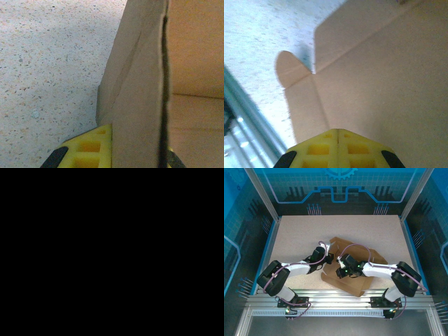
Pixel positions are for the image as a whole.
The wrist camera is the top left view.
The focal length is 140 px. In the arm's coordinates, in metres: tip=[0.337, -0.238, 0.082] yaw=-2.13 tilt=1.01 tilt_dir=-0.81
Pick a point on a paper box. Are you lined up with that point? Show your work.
Paper box: at (140, 87)
Where the gripper would land, going straight down: (113, 133)
Gap right in the image: about -0.007 m (as if seen from straight overhead; perspective puts the point's pixel right of the landing spot)
Gap up in the image: about 0.012 m
Image right, in the arm's axes = (cos(yaw), sin(yaw)) = (cos(-2.13), sin(-2.13)) = (-0.531, -0.848)
Image up, in the arm's axes = (-sin(yaw), cos(yaw)) = (0.848, -0.531)
Move = gap right * image right + gap up * image up = -0.007 * (-0.531, -0.848) + 0.012 * (0.848, -0.531) = (0.014, 0.000) m
Goal = tip + move = (0.337, -0.238) + (0.014, 0.000) = (0.351, -0.238) m
Length of the move = sqrt(0.014^2 + 0.000^2) = 0.014 m
Lined up (within 0.02 m)? 0.014 < 0.02, so yes
